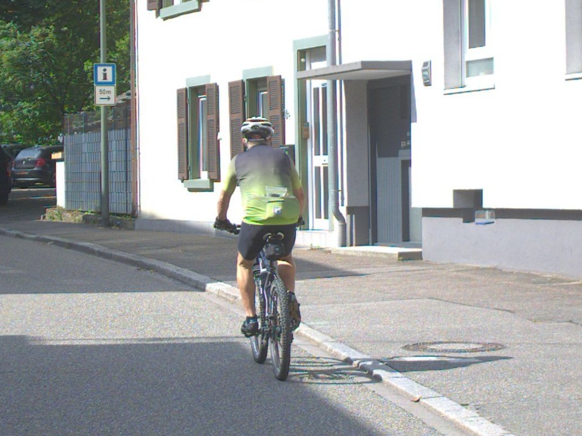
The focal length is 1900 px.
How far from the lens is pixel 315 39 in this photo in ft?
88.9

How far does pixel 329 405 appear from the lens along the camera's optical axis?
11.6 meters

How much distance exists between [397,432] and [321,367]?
10.5 ft

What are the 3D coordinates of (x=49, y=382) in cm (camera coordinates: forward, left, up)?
(1269, 161, -109)

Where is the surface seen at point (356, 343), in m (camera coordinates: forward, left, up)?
(15.12, -0.52, -0.99)

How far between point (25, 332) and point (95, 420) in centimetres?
535

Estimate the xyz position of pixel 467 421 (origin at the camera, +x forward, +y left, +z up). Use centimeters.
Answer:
(1077, -99, -114)

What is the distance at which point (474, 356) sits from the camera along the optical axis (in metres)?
14.0

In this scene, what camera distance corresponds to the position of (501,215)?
22.1m

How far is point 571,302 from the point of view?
17582 mm

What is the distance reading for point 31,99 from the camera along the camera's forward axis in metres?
66.6

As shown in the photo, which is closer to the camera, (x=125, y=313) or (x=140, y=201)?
(x=125, y=313)

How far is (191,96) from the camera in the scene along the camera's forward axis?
3265 cm

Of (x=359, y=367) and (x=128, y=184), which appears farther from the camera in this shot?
(x=128, y=184)

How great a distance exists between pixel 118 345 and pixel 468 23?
8783 millimetres

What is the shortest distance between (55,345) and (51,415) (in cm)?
399

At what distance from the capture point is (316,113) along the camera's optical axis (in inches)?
1068

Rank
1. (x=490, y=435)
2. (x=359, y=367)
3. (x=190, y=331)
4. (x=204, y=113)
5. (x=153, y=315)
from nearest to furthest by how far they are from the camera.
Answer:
(x=490, y=435) → (x=359, y=367) → (x=190, y=331) → (x=153, y=315) → (x=204, y=113)

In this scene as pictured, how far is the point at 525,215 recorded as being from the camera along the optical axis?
69.1ft

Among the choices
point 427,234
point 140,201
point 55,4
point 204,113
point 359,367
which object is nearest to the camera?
point 359,367

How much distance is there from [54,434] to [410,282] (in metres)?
9.96

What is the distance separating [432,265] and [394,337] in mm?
7080

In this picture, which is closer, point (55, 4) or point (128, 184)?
point (128, 184)
